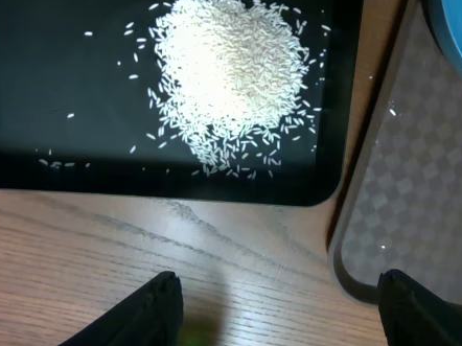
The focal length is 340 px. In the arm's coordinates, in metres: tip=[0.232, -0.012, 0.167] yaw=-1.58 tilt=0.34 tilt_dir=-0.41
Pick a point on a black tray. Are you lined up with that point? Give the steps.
Black tray: at (43, 72)
Where the gripper would land: (244, 179)
Gap right in the image ≈ -0.143 m
Gap up in the image ≈ 0.079 m
Image right, in the arm's axes = (cos(yaw), sin(yaw)) = (cos(-1.58), sin(-1.58)) = (-0.009, -1.000)
Image up, in the arm's axes = (-sin(yaw), cos(yaw)) = (1.000, -0.009)
Move = gap right × image right + gap up × image up = -0.143 × (-0.009, -1.000) + 0.079 × (1.000, -0.009) = (0.080, 0.142) m
New position = tip + move = (0.232, -0.012) + (0.080, 0.142) = (0.312, 0.130) m
Distance to move = √(0.080² + 0.142²) = 0.163 m
Lined up (within 0.02 m)? 0.163 ≥ 0.02, so no
